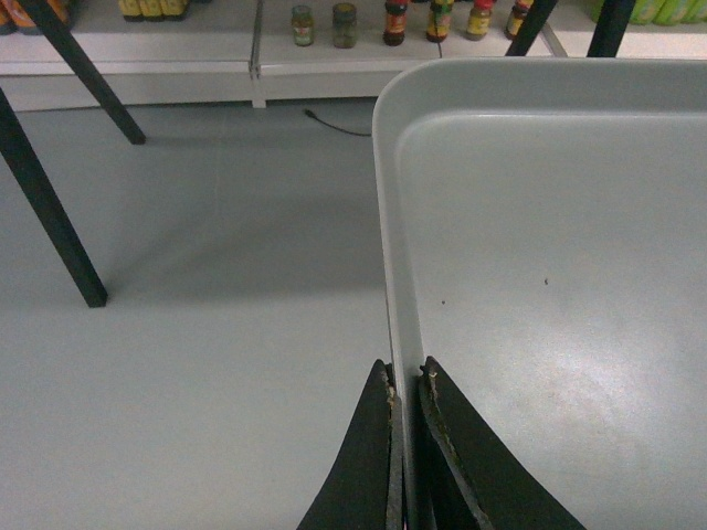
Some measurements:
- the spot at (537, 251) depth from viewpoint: 12.4 cm
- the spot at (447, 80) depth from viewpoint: 14.7 cm
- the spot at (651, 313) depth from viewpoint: 11.9 cm
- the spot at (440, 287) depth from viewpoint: 11.8 cm
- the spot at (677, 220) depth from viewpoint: 13.4 cm
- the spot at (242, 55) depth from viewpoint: 130.8 cm
